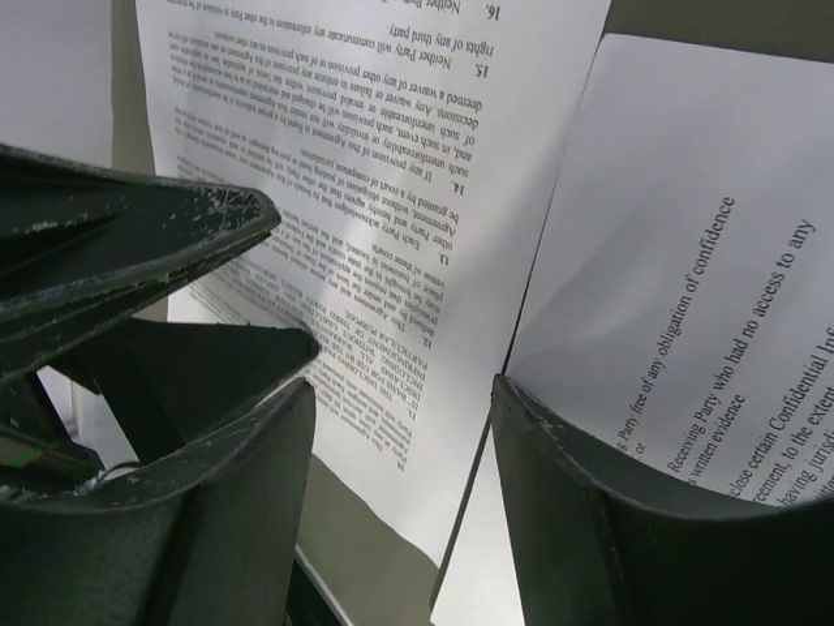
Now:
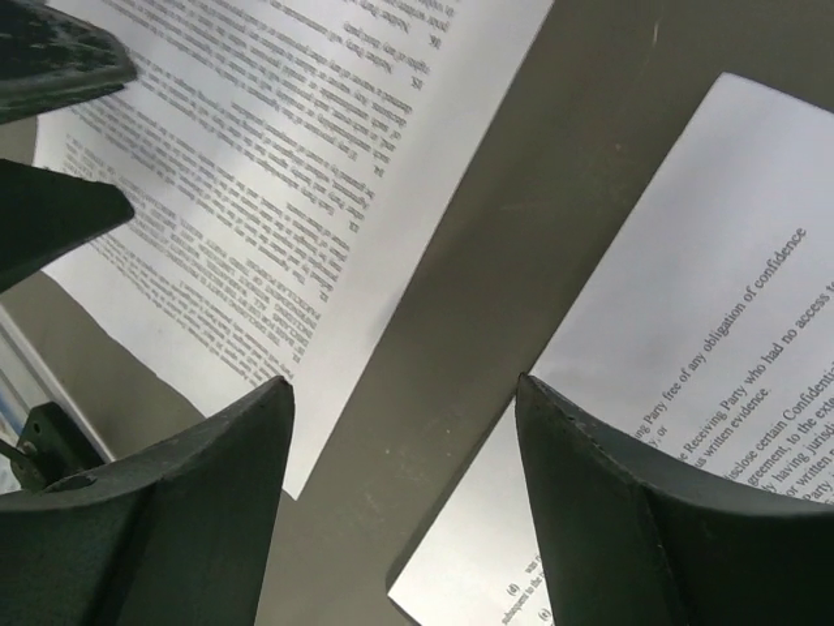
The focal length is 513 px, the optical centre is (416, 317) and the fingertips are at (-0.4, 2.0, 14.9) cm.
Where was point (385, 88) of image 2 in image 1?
[448, 89]
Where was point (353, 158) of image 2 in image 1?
[429, 179]
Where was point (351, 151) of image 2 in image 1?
[424, 172]
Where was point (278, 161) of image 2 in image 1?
[355, 200]
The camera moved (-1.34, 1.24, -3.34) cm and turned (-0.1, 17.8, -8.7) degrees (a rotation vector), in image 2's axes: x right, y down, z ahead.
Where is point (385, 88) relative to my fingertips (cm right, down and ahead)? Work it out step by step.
Match in image 1: (448, 89)
Lens distortion: small
Without the rotation = (448, 89) rotated by (0.1, -17.8, 8.7) degrees = (322, 79)
Parallax in x = 322 - 385 = -63 px
Pixels from centre = 322 - 416 = -94 px
Depth = (focal length · move right - pixels from centre · move ahead) / parallax = (513 · (-1.34) - (-94) · (-3.34)) / (-63) = (-687.42 - 313.96) / (-63) = -1001.38 / (-63) = 15.9 cm
Right of the camera = (x - centre x) · depth / focal length = (385 - 416) · 15.9 / 513 = -1.0 cm
Down from the camera = (y - centre y) · depth / focal length = (88 - 317) · 15.9 / 513 = -7.1 cm
Offset = (right, down, depth) - fingertips = (-1.0, -7.1, 15.9) - (-0.4, 2.0, 14.9) = (-0.6, -9.1, 1.0) cm
Between the fingers? no
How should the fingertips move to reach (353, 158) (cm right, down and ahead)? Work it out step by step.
Match in image 1: (429, 179)
Lens distortion: small
Without the rotation = (429, 179) rotated by (0.1, -17.8, 8.7) degrees = (288, 164)
Parallax in x = 288 - 353 = -65 px
Pixels from centre = 288 - 416 = -128 px
Depth = (focal length · move right - pixels from centre · move ahead) / parallax = (513 · (-1.34) - (-128) · (-3.34)) / (-65) = (-687.42 - 427.52) / (-65) = -1114.94 / (-65) = 17.2 cm
Right of the camera = (x - centre x) · depth / focal length = (353 - 416) · 17.2 / 513 = -2.1 cm
Down from the camera = (y - centre y) · depth / focal length = (158 - 317) · 17.2 / 513 = -5.3 cm
Offset = (right, down, depth) - fingertips = (-2.1, -5.3, 17.2) - (-0.4, 2.0, 14.9) = (-1.7, -7.3, 2.3) cm
Between the fingers? no
